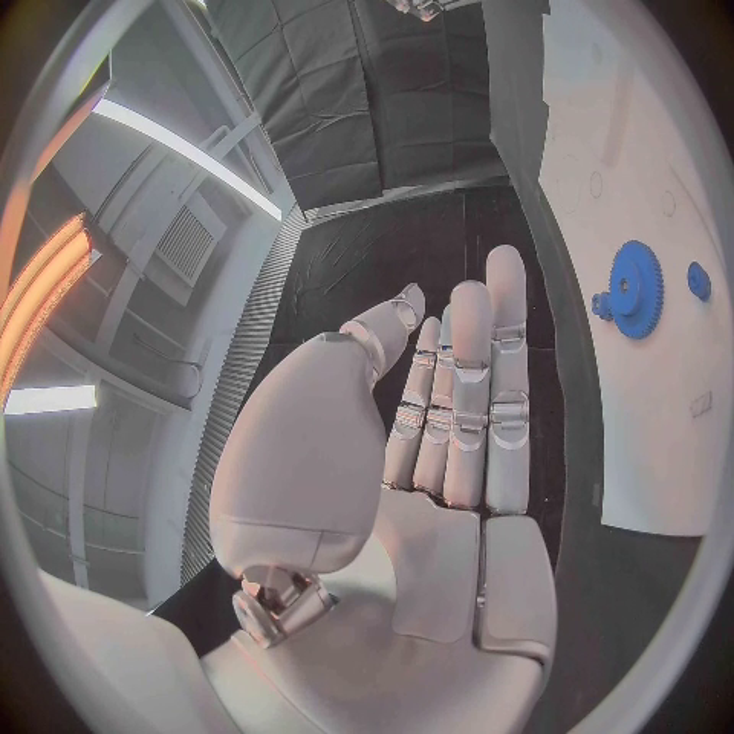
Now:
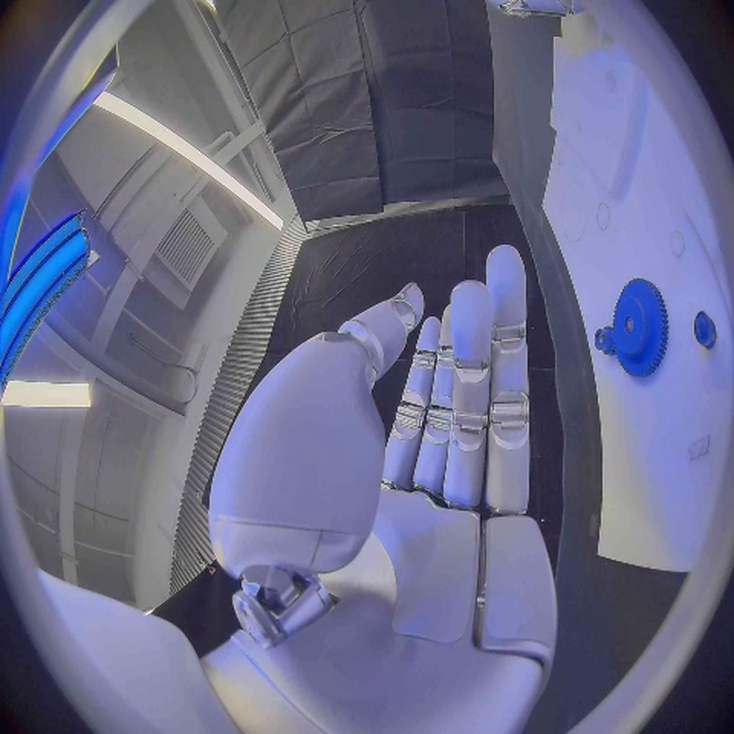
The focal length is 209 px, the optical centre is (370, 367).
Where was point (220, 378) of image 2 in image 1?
[225, 371]
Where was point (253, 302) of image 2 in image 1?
[254, 293]
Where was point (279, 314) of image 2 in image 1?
[280, 304]
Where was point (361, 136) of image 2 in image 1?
[357, 122]
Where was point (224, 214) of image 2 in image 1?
[222, 209]
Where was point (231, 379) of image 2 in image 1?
[236, 372]
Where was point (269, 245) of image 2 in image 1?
[269, 236]
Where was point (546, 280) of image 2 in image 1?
[544, 255]
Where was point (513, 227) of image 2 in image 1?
[512, 207]
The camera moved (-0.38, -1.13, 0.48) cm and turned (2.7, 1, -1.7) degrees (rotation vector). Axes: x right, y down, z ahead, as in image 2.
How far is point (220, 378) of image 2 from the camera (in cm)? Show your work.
Same point in image 1: (225, 371)
Lens distortion: too large to triangulate
Depth ≈ 120.0 cm
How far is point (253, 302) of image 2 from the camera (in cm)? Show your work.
Same point in image 1: (254, 293)
Lens distortion: too large to triangulate
Depth ≈ 145.9 cm
